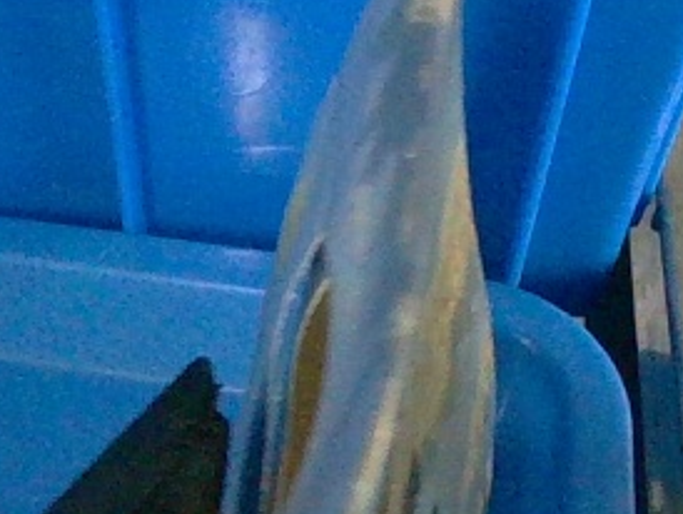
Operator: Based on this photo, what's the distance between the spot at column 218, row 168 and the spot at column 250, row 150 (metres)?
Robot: Roughly 0.010 metres.
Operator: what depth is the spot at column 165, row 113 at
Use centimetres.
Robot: Its depth is about 22.8 centimetres.
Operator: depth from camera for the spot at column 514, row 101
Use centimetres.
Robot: Estimated at 21.3 centimetres.
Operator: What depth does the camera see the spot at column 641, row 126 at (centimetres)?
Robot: Its depth is about 21.8 centimetres.
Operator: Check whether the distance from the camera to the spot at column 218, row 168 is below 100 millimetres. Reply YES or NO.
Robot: NO
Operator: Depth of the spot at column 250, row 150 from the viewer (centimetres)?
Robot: Somewhere near 23.4 centimetres.
